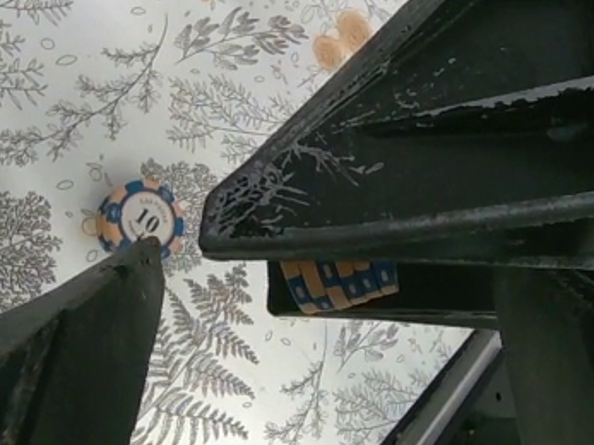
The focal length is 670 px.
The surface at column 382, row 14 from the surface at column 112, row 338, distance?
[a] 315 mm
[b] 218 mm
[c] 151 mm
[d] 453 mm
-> d
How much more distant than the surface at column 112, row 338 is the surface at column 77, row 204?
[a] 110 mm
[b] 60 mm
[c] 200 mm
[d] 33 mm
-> c
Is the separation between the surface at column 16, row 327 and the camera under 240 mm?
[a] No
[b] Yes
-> b
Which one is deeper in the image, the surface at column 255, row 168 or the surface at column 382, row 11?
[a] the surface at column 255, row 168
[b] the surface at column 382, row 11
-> b
